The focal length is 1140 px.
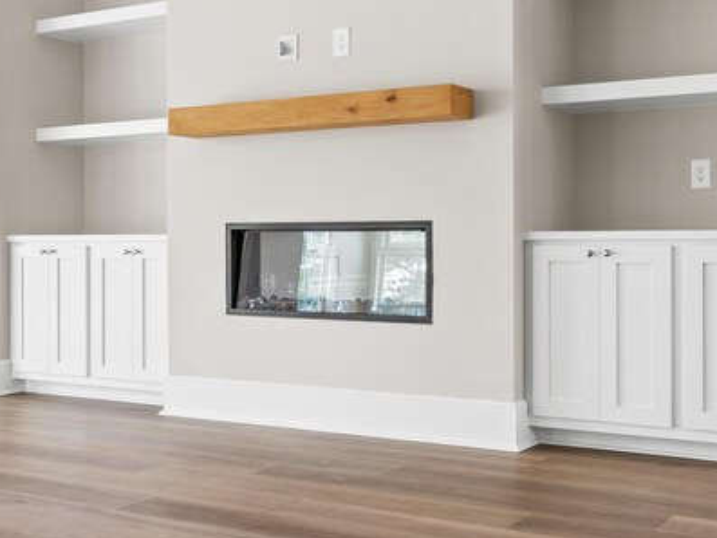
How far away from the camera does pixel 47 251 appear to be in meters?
5.63

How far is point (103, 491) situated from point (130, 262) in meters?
1.99

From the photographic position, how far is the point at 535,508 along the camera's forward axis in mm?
3345

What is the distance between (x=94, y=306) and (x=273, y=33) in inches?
65.1

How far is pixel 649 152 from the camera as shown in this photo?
453cm

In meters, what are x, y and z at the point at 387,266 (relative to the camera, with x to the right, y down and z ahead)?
(0.12, -0.01, 4.58)

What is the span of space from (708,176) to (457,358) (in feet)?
3.90

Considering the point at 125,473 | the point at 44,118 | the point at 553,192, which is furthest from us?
the point at 44,118

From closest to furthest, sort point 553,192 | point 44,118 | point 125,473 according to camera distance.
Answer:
point 125,473, point 553,192, point 44,118

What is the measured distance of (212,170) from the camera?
16.4 ft

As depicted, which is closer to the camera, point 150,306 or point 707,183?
point 707,183

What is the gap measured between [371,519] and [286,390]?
1.62 meters

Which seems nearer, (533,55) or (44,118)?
(533,55)

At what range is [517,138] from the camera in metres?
4.26

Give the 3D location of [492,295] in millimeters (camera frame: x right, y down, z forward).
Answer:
(501, 98, 4300)

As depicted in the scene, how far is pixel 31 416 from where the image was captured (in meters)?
5.08

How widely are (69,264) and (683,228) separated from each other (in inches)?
115

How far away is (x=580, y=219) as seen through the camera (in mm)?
4678

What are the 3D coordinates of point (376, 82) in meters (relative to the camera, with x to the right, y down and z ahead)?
(0.07, -0.75, 4.55)

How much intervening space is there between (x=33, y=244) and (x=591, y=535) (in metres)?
3.58

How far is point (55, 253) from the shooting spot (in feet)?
18.4

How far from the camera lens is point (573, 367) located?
4.25m

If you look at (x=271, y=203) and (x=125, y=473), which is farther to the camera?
(x=271, y=203)
